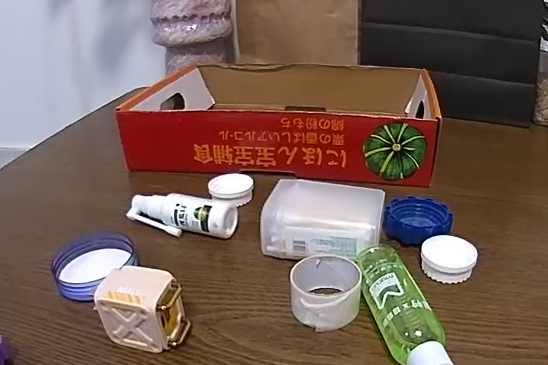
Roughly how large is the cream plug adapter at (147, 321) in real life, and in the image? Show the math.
True size ≈ 5.5 cm
Edges: (123, 267), (162, 352)
Apparent size = sqrt((162 - 123)^2 + (352 - 267)^2) = 94 px
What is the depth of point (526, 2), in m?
0.52
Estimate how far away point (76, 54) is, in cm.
84.6
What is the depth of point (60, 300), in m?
0.30
